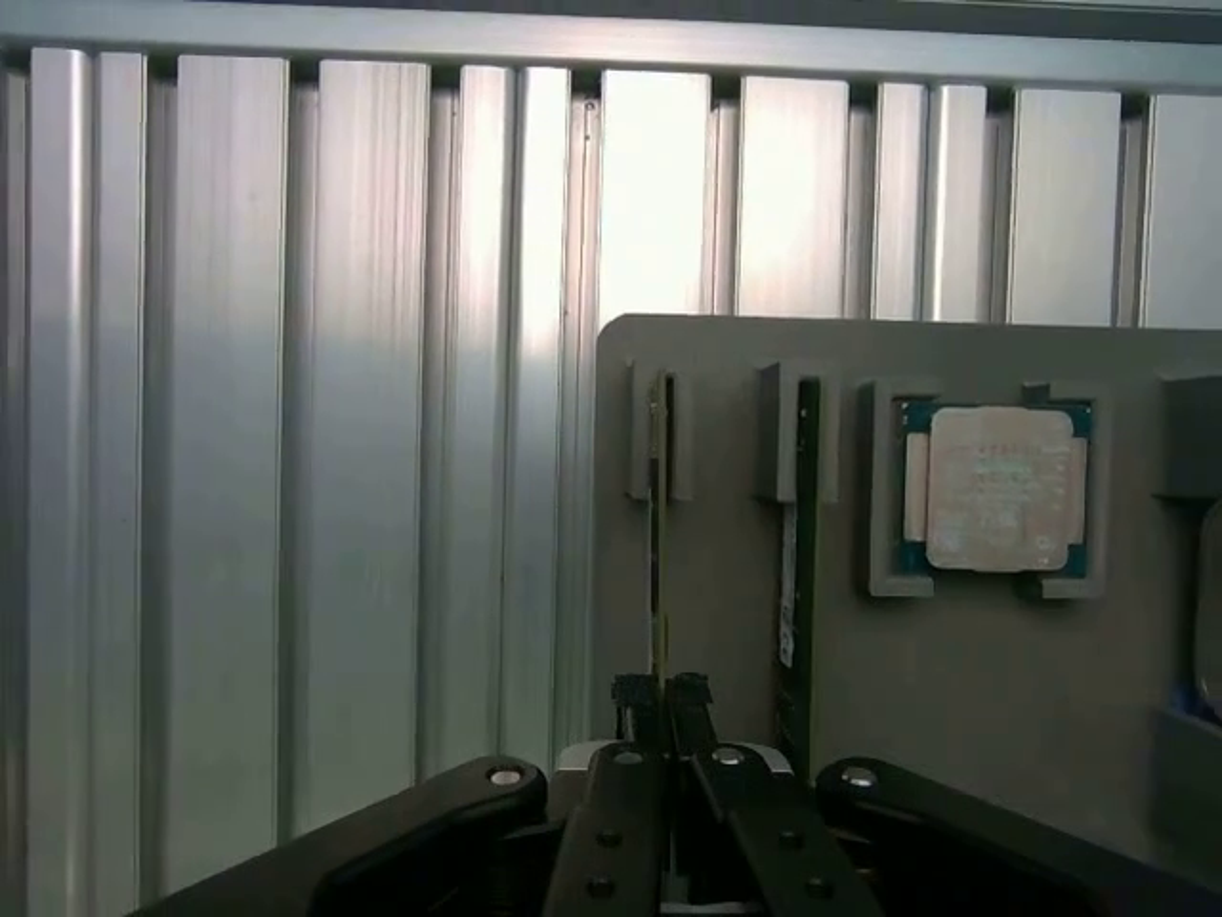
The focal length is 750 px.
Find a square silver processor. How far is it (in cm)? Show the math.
Position in the image: (1003, 514)
Opposite edges: (1004, 407), (1004, 572)
Span in pixels = 572 − 407 = 165 px
Real span ≈ 4.3 cm
Distance from the camera = focal length × real span ÷ span in pixels = 750 × 4.3 ÷ 165 = 19.5 cm
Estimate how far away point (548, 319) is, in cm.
21.5
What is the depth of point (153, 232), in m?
0.21
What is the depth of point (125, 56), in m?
0.21
